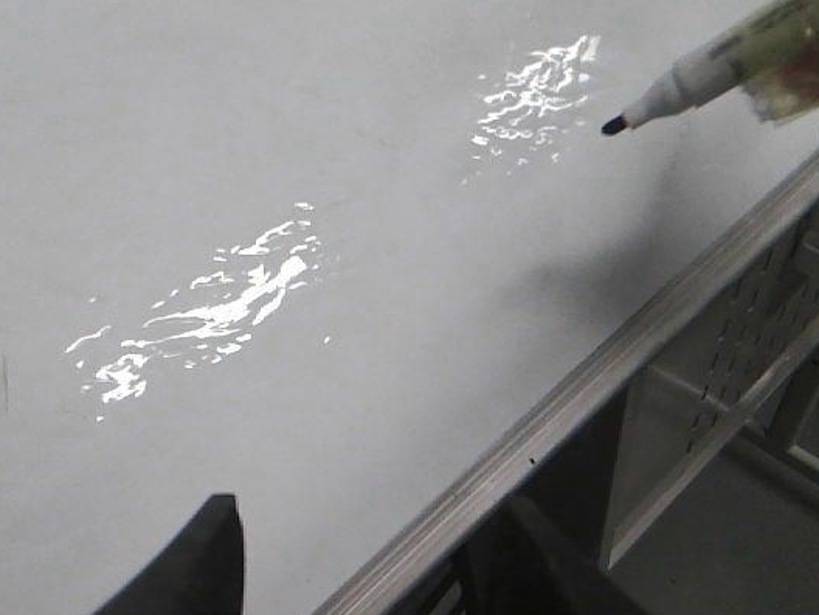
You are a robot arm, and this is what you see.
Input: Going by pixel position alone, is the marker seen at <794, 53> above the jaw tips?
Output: Yes
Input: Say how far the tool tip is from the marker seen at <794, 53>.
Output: About 7.4 inches
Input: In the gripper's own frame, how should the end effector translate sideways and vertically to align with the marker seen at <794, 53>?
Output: Right 4.7 inches, up 2.7 inches
